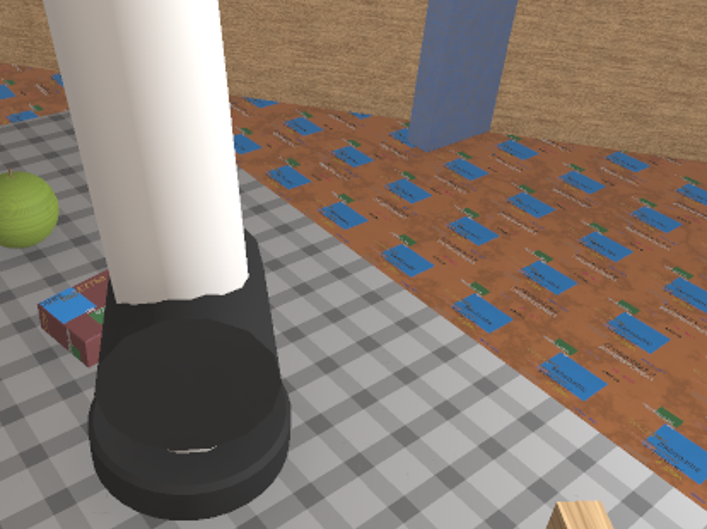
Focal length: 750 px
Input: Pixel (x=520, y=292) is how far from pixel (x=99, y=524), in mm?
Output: Around 1951 mm.
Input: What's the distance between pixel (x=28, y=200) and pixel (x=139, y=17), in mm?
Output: Around 414 mm.
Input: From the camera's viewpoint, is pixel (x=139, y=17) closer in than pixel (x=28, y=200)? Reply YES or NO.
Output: YES.
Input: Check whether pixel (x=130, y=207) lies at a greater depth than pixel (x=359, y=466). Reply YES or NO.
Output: NO.
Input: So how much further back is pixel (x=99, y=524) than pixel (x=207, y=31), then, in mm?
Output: Around 132 mm.
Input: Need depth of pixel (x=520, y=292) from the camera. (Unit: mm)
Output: Around 2320 mm.
